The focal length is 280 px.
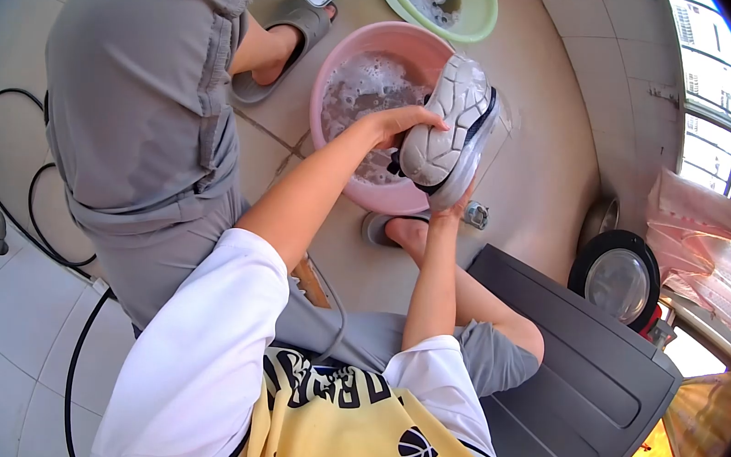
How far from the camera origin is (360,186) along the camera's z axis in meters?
0.602

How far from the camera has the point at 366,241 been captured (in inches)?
26.97

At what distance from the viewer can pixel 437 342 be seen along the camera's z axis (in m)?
0.327

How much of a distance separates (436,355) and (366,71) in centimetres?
52.1

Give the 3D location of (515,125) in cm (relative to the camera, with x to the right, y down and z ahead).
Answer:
(53.1, -36.2, 84.9)

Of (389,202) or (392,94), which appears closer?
(392,94)

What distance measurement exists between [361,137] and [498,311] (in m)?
0.370

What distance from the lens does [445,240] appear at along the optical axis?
1.474 ft

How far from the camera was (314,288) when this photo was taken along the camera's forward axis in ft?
1.423

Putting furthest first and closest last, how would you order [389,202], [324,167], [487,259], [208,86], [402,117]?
[487,259] > [389,202] > [402,117] > [324,167] > [208,86]

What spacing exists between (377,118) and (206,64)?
0.264m

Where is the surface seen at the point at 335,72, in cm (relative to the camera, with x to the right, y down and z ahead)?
(-5.4, -30.4, 48.8)

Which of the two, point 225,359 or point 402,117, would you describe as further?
point 402,117

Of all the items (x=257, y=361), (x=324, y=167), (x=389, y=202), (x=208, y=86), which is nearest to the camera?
(x=208, y=86)

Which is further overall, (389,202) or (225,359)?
(389,202)

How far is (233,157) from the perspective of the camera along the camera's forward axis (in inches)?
6.47

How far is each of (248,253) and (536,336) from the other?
0.455 m

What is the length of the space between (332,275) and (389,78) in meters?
0.478

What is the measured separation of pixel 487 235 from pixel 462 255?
12.4cm

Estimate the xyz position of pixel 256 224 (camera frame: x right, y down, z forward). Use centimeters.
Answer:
(-8.9, -0.3, 21.9)

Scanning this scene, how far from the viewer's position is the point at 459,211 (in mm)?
473

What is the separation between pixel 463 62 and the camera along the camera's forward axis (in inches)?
14.95

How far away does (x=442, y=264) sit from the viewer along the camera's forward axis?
418 mm
